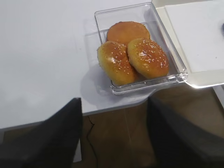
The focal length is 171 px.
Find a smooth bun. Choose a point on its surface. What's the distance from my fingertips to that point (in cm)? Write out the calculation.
Where the fingertips would meet: at (113, 115), depth ≈ 12.1 cm
Smooth bun: at (127, 31), depth ≈ 36.6 cm
Ahead = object depth - fingertip depth = 36.6 - 12.1 = 24.5 cm
Right of the fingertips ≈ 3.2 cm
Down from the fingertips ≈ -12.3 cm
Straight-line distance = √(ahead² + right² + down²) = √(24.5² + 3.2² + (-12.3)²) = 27.6 cm
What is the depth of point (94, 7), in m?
0.463
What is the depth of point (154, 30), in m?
0.407
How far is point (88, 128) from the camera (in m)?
1.117
